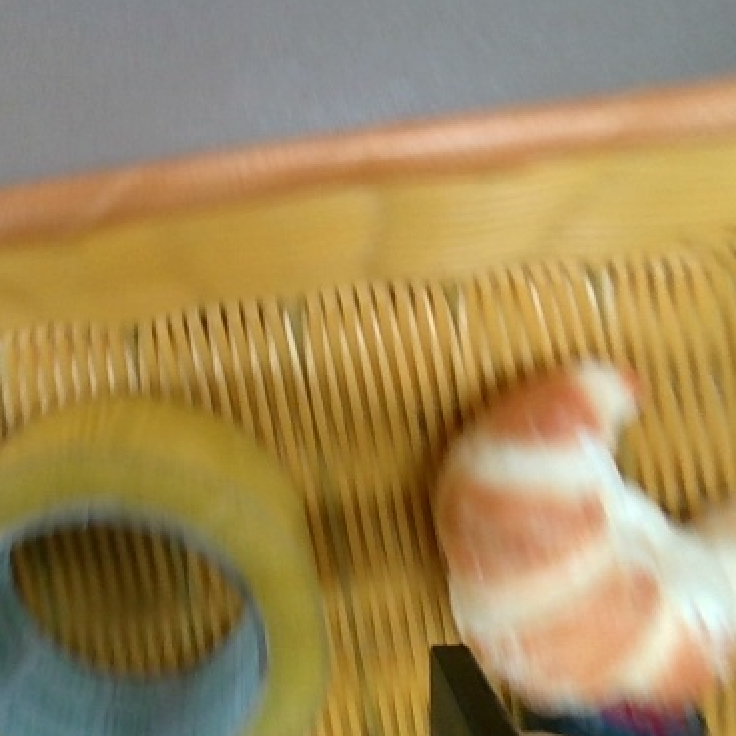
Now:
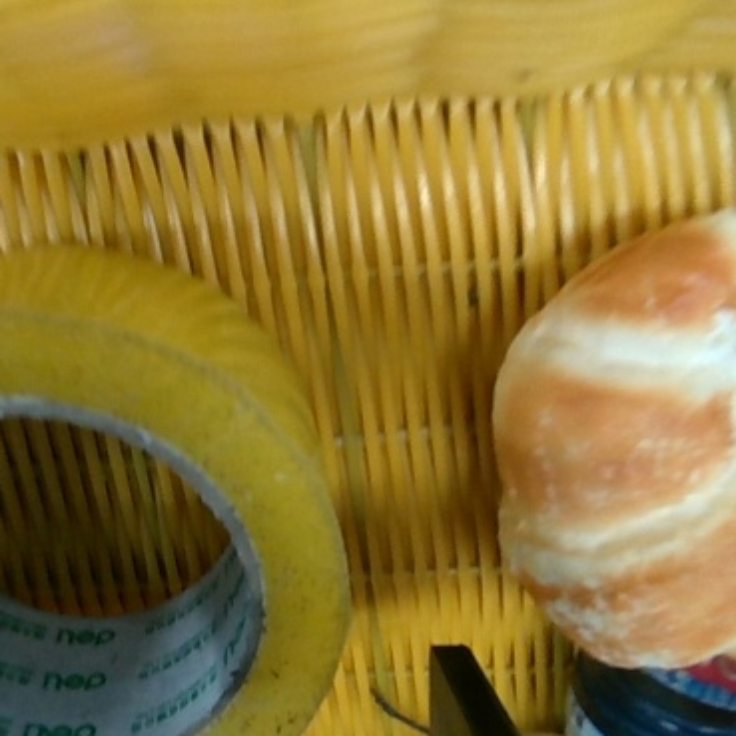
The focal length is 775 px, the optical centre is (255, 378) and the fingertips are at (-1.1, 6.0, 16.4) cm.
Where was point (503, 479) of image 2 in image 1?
[447, 559]
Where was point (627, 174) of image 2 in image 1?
[526, 331]
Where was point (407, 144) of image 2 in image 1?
[366, 316]
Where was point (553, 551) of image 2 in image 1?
[485, 614]
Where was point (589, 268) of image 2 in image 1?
[504, 397]
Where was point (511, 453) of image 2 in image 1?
[451, 540]
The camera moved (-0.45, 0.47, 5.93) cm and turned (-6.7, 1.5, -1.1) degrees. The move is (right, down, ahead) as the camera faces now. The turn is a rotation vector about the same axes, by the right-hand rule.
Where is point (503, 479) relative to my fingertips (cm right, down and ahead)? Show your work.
In image 1: (447, 559)
Lens distortion: small
Corrected for the turn = (447, 559) rotated by (6.7, -1.5, 1.1) degrees = (419, 468)
Shift in x = 419 - 503 = -84 px
Pixels from centre = 419 - 255 = 164 px
Depth = (focal length · move right - pixels from centre · move ahead) / shift = (775 · (-0.45) - 164 · 5.93) / (-84) = (-348.75 - 972.52) / (-84) = -1321.27 / (-84) = 15.7 cm
Right of the camera = (x - centre x) · depth / focal length = (503 - 255) · 15.7 / 775 = 5.0 cm
Down from the camera = (y - centre y) · depth / focal length = (479 - 378) · 15.7 / 775 = 2.0 cm
From the fingertips = (right, down, depth) - fingertips = (5.0, 2.0, 15.7) - (-1.1, 6.0, 16.4) = (6.1, -4.0, -0.7) cm
Between the fingers? no
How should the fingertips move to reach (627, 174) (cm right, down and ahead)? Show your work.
In image 1: (526, 331)
Lens distortion: small
Corrected for the turn = (526, 331) rotated by (6.7, -1.5, 1.1) degrees = (509, 245)
Shift in x = 509 - 627 = -118 px
Pixels from centre = 509 - 255 = 254 px
Depth = (focal length · move right - pixels from centre · move ahead) / shift = (775 · (-0.45) - 254 · 5.93) / (-118) = (-348.75 - 1506.22) / (-118) = -1854.97 / (-118) = 15.7 cm
Right of the camera = (x - centre x) · depth / focal length = (627 - 255) · 15.7 / 775 = 7.5 cm
Down from the camera = (y - centre y) · depth / focal length = (174 - 378) · 15.7 / 775 = -4.1 cm
From the fingertips = (right, down, depth) - fingertips = (7.5, -4.1, 15.7) - (-1.1, 6.0, 16.4) = (8.6, -10.1, -0.7) cm
Between the fingers? no
